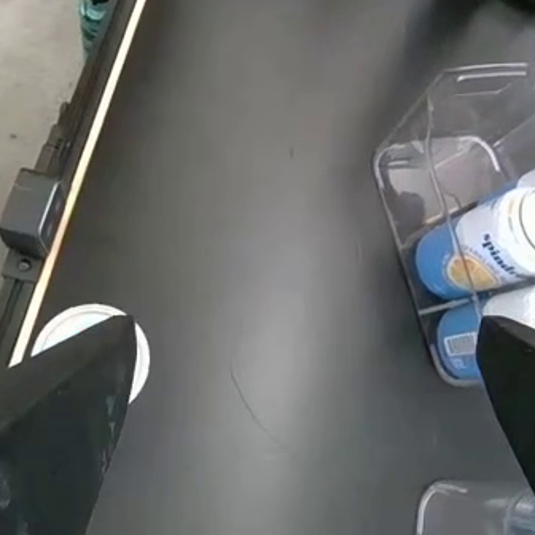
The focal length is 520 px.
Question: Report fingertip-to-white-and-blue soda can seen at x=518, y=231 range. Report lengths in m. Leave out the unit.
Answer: 0.299

